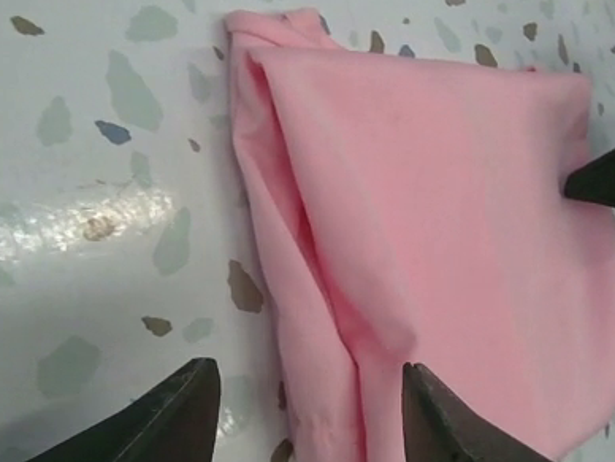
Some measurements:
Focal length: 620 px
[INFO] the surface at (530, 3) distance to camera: 39.1 centimeters.
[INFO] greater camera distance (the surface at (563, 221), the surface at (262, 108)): The surface at (563, 221).
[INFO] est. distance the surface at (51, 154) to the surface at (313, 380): 10.9 centimeters.
